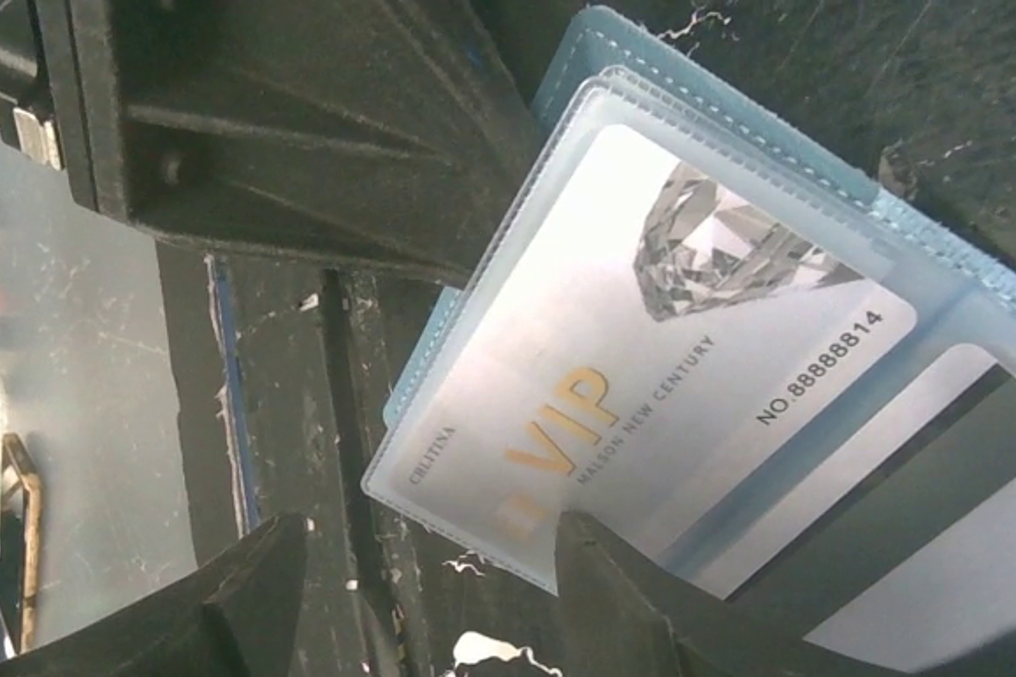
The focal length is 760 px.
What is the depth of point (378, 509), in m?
0.240
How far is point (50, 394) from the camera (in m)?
0.509
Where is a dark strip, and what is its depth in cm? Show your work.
Location: (994, 435)
Endpoints: (871, 473), (926, 542)
Size in the image = sqrt((926 - 871)**2 + (542 - 473)**2) = 88 px
True size ~ 1.3 cm
Depth = focal length * true size / size in the image = 760 * 1.3 / 88 = 11.2 cm
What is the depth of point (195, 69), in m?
0.111
